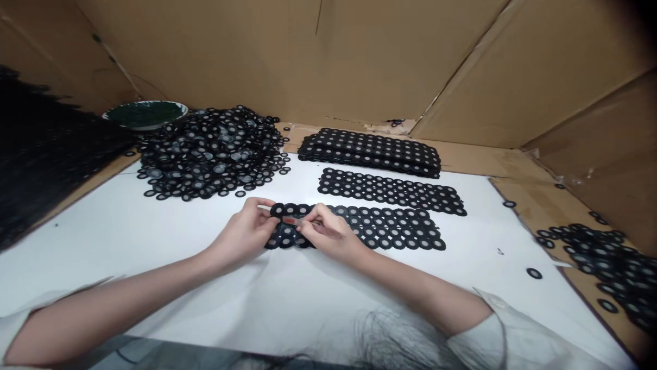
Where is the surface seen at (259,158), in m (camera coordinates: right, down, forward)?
(-0.152, -0.076, 0.368)

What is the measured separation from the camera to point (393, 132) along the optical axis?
55.4 cm

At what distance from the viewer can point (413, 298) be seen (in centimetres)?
19.6

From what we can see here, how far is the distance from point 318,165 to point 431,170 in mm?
256

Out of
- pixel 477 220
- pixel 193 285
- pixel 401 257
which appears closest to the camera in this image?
pixel 193 285

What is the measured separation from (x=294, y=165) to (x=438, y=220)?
12.81 inches

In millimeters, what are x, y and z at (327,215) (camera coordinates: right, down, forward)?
(-3, 56, 236)

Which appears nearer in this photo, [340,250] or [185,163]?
[340,250]

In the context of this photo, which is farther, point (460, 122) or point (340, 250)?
point (460, 122)

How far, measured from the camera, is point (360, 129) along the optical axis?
523 mm

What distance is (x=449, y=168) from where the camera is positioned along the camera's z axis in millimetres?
468

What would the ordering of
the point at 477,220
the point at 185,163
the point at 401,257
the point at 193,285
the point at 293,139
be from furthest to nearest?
1. the point at 293,139
2. the point at 477,220
3. the point at 185,163
4. the point at 401,257
5. the point at 193,285

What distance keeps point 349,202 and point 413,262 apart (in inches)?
6.18

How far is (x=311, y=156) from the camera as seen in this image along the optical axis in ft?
1.298

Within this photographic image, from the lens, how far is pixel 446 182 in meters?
0.416

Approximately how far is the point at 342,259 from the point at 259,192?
0.212 meters

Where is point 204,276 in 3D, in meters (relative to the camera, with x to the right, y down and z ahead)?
(-0.125, 0.122, 0.163)

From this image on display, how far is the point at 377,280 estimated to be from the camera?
0.208 meters

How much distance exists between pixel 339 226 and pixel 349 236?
2.2 centimetres

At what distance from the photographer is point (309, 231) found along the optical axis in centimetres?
23.5

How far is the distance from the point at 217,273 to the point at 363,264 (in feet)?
0.537

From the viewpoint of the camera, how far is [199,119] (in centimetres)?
35.3

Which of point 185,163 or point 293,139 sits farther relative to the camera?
point 293,139
